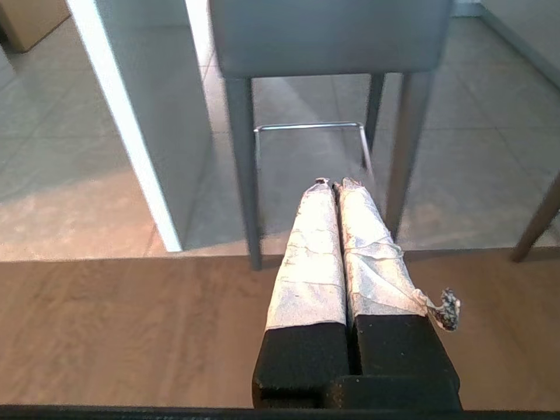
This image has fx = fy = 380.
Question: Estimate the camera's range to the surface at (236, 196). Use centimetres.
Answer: 121.0cm.

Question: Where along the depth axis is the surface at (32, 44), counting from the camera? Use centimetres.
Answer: 215.1cm.

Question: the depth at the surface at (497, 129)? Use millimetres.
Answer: 1425mm.

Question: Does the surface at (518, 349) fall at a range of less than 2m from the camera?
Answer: Yes.

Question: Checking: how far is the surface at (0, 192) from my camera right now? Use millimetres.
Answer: 1275mm.

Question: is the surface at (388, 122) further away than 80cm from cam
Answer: Yes.

